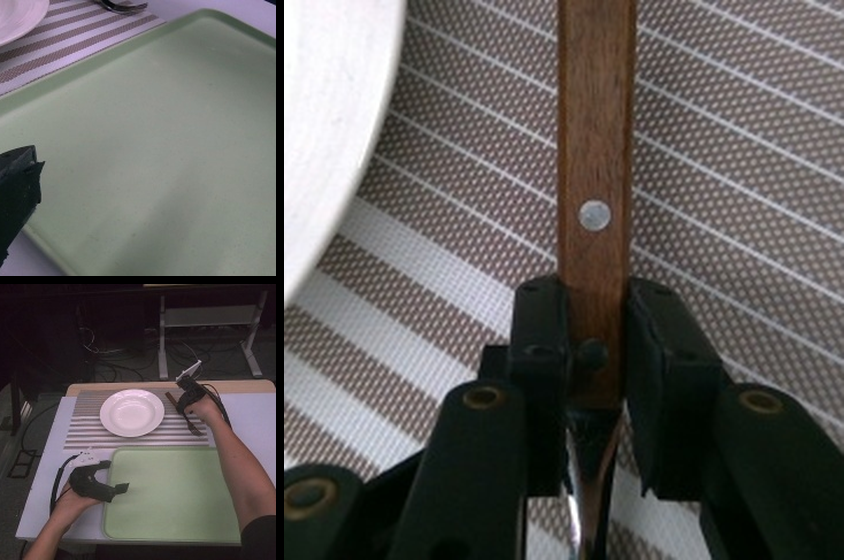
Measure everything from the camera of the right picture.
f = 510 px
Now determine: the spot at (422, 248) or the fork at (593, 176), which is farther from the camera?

The spot at (422, 248).

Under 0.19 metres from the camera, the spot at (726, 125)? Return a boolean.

True

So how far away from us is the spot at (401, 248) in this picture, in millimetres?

Close to 138 millimetres.

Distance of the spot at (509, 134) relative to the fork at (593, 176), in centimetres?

That's roughly 6.0 centimetres.

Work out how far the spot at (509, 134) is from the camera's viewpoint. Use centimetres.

The camera is 13.8 centimetres from the spot at (509, 134).

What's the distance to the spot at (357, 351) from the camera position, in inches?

Close to 5.3 inches.

